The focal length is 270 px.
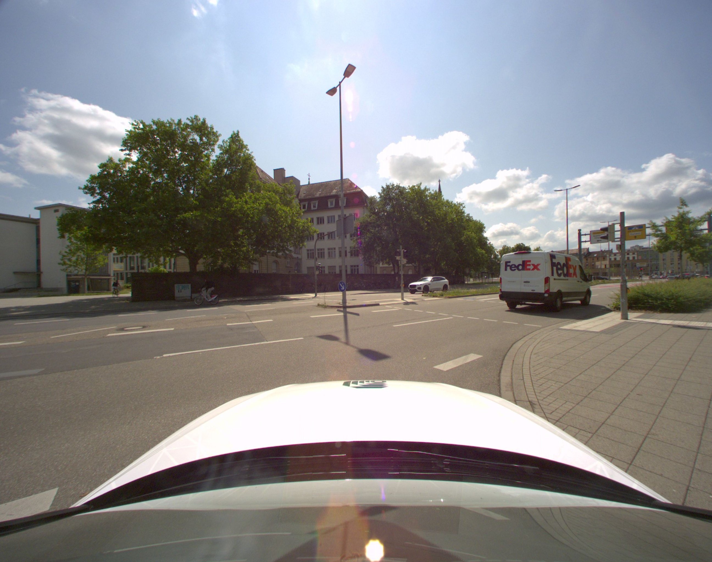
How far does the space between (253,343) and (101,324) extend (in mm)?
6799

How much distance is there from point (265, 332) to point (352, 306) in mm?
6358

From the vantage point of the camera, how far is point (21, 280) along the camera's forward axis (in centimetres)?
3914

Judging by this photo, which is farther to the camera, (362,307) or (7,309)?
(7,309)

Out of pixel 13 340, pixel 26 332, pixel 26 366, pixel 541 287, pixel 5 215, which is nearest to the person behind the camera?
pixel 26 366

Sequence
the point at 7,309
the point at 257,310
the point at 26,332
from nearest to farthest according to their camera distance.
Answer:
the point at 26,332, the point at 257,310, the point at 7,309

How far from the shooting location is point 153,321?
9649 mm

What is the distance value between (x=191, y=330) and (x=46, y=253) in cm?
5247

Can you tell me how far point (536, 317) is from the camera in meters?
9.75

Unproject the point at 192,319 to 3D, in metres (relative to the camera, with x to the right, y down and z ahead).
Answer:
(-6.38, 1.48, 10.08)

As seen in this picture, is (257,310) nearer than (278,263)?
Yes

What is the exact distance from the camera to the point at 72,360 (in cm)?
497

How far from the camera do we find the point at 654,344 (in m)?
5.41

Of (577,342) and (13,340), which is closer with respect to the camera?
(577,342)

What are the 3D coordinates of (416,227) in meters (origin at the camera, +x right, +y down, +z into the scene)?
(8.71, -8.11, 41.76)

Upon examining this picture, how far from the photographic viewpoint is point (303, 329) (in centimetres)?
792

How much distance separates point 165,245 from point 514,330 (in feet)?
102

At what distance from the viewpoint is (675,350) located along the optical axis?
4.91 metres

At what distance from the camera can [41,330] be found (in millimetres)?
8137

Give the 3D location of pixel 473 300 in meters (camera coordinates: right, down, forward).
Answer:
(7.06, 1.27, 16.75)

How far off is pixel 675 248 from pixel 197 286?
34801 millimetres

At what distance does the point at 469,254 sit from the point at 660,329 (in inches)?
1755

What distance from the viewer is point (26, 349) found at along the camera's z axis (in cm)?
582
